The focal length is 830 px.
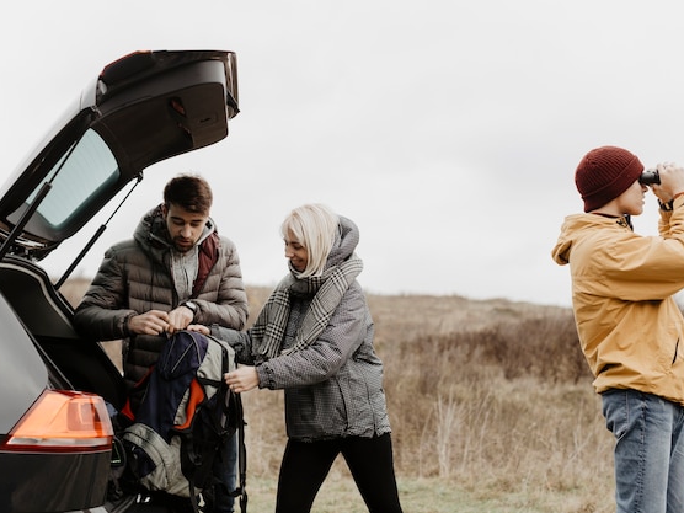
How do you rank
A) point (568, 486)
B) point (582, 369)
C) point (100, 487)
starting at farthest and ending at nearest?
1. point (582, 369)
2. point (568, 486)
3. point (100, 487)

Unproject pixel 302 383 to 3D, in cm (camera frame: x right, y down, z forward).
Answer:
(-16, 51, 337)

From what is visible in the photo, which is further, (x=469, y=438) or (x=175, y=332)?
(x=469, y=438)

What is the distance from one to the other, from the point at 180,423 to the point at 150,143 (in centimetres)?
111

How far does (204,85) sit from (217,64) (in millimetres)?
84

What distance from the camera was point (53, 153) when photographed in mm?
2675

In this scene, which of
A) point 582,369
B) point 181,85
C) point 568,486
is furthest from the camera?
point 582,369

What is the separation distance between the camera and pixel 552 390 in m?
15.0

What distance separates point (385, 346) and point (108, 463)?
15388mm

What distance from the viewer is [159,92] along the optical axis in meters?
2.75

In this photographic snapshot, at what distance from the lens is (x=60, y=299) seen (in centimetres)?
380

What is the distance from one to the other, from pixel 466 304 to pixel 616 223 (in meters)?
31.1

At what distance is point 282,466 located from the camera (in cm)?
368

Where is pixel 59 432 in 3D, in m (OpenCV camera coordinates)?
(-0.73, 0.46, 2.17)

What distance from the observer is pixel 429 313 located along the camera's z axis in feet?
95.6

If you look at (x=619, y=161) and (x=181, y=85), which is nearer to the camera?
(x=181, y=85)

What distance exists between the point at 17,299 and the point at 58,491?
66.7 inches

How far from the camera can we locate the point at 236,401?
131 inches

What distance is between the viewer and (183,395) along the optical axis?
3044mm

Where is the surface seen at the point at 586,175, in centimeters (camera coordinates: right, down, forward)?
(100, -33, 340)

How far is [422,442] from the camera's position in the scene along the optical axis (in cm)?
988

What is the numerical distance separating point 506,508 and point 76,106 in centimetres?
515

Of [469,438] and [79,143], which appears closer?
[79,143]
